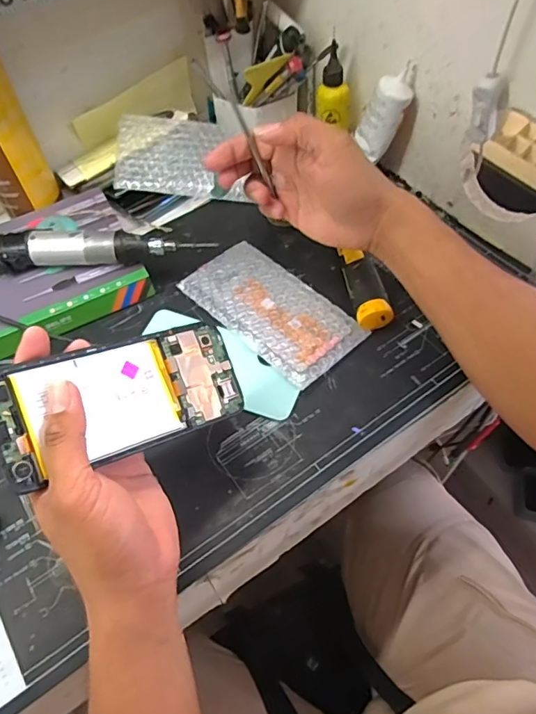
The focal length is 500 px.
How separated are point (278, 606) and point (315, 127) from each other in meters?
0.57

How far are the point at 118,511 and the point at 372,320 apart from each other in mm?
279

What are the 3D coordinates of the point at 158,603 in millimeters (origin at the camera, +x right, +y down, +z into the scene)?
(-64, 144, 283)

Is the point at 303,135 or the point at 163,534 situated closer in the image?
the point at 163,534

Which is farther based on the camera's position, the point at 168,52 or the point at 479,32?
the point at 168,52

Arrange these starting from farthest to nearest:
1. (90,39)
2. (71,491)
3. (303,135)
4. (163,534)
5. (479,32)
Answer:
(90,39)
(479,32)
(303,135)
(163,534)
(71,491)

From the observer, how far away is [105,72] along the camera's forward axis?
547 mm

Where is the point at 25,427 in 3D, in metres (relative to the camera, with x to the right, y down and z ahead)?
(-0.139, 0.040, 0.279)

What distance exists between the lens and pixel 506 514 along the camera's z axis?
1.12 meters

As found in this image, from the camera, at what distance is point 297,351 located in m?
0.44

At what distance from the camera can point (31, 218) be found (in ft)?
1.74

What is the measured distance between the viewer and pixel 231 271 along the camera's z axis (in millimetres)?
499

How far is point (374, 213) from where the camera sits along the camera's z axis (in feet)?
1.28

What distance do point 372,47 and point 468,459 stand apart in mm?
916

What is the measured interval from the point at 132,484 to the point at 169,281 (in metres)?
0.25

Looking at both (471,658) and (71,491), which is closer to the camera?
(71,491)

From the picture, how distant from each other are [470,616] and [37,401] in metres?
0.46

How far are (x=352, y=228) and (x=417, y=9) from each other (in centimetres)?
21.2

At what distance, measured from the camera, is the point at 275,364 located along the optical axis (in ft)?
1.45

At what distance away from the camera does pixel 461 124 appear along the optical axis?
1.551 feet

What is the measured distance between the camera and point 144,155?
21.30 inches

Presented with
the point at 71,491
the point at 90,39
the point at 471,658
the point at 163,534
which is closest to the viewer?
the point at 71,491

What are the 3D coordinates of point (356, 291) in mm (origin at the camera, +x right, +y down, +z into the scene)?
(82, -61, 464)
